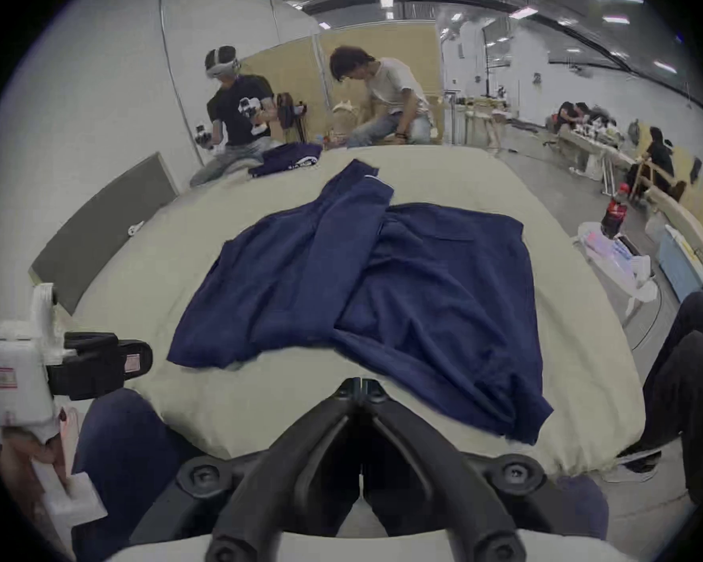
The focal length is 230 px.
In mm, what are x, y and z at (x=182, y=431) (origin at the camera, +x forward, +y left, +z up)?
(209, 236, -205)

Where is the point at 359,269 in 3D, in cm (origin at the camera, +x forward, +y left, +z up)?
(32.8, -1.1, 1.7)

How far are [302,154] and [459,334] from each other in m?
0.959

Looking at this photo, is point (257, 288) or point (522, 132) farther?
point (522, 132)

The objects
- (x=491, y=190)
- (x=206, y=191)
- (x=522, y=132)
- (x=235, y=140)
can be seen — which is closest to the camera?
(x=491, y=190)

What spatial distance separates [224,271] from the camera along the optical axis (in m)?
0.379

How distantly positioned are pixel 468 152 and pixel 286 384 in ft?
3.479

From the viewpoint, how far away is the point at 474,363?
0.209m

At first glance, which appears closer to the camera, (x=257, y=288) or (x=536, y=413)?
(x=536, y=413)

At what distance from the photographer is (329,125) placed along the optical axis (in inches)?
64.11

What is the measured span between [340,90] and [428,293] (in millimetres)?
2064

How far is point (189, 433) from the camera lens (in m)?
0.208

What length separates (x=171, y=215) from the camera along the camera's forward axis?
90.8 centimetres

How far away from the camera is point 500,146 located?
235.7 centimetres

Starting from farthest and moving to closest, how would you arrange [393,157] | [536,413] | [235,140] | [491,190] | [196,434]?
[235,140], [393,157], [491,190], [196,434], [536,413]

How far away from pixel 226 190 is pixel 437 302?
3.342 ft

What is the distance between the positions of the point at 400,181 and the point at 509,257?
0.399 meters

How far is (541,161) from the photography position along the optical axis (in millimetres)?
2012

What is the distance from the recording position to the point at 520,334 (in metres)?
0.220

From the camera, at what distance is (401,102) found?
1147 millimetres

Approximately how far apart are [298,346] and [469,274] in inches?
10.23

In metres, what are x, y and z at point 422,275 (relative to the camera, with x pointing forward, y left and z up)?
(0.310, -0.100, 0.008)

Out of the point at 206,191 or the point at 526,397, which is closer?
the point at 526,397
